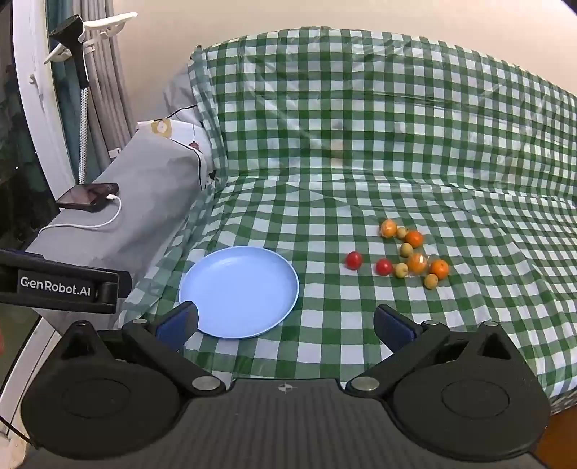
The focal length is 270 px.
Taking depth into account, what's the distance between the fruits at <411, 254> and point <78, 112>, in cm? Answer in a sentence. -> The fruits at <411, 254> and point <78, 112> are 108.0 centimetres apart.
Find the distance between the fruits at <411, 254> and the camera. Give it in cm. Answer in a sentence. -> Seen from the camera, the fruits at <411, 254> lies at a depth of 46.8 centimetres.
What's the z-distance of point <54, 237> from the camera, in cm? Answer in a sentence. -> The camera sees point <54, 237> at a depth of 33.1 centimetres.
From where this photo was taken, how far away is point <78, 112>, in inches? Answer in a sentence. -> From the viewpoint of this photo, point <78, 112> is 25.3 inches away.
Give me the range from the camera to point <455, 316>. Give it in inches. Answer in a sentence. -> Point <455, 316> sits 14.9 inches from the camera.
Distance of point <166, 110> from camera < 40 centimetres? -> no
